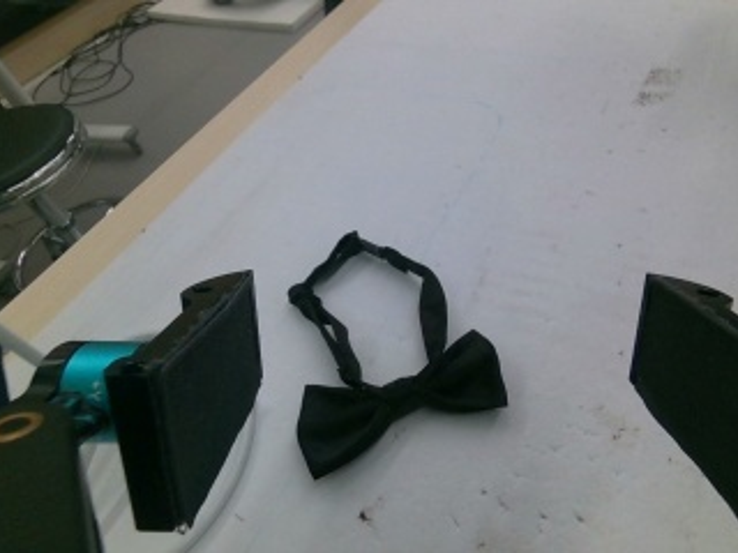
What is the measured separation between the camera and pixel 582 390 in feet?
0.743

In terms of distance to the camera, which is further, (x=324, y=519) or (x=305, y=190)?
(x=305, y=190)

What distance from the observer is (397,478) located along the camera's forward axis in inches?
8.70

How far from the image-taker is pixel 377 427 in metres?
0.225

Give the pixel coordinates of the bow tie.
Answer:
(402, 397)

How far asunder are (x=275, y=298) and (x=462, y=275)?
0.111m

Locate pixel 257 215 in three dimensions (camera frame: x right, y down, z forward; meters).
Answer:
(-0.077, -0.042, 0.352)

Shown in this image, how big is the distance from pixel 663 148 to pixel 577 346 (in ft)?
0.536

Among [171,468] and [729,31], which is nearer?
[171,468]

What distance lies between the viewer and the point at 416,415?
0.237 m

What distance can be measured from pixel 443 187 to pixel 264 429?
0.614ft

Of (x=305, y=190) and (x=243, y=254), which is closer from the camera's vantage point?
(x=243, y=254)

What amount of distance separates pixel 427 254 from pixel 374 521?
14.9 cm

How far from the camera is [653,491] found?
19.5 cm

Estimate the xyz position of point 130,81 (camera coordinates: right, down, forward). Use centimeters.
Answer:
(-93.4, -76.5, 200.9)

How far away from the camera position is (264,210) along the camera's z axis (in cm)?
35.4

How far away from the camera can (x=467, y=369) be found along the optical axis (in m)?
0.229

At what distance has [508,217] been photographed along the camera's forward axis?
30.3 centimetres
